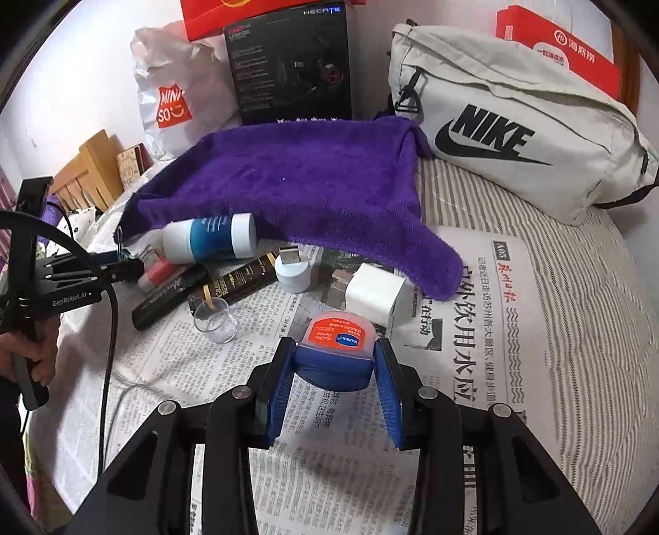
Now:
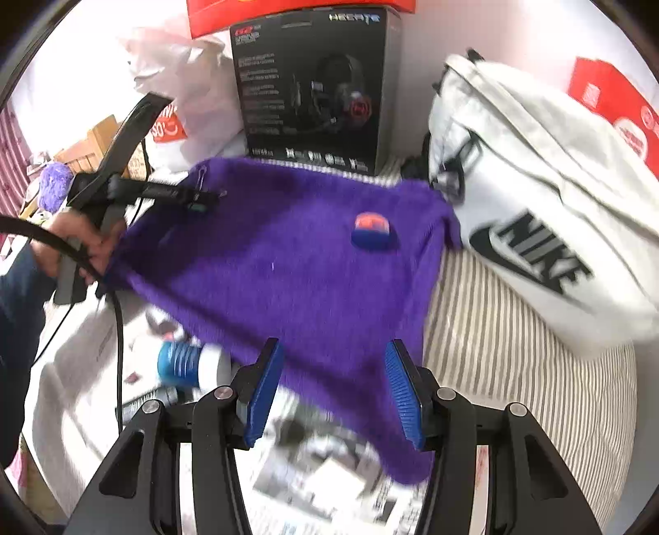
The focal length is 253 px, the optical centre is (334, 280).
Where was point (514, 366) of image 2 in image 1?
[503, 220]
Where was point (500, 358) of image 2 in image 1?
[487, 213]
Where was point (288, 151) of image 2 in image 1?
[279, 121]
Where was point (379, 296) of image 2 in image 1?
[374, 181]
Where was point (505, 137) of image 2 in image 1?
[442, 66]
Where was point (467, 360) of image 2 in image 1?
[459, 214]
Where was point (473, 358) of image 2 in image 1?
[464, 212]
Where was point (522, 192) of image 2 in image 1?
[463, 95]
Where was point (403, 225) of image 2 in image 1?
[382, 144]
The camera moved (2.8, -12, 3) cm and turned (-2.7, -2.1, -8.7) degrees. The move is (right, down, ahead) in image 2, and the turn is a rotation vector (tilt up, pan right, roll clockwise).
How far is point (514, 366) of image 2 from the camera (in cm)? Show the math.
In image 1: (503, 220)
Lens distortion: too large to triangulate
Estimated depth ≈ 17.1 cm
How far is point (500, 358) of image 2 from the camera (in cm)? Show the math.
In image 1: (487, 213)
Lens distortion: too large to triangulate
Estimated depth ≈ 17.8 cm
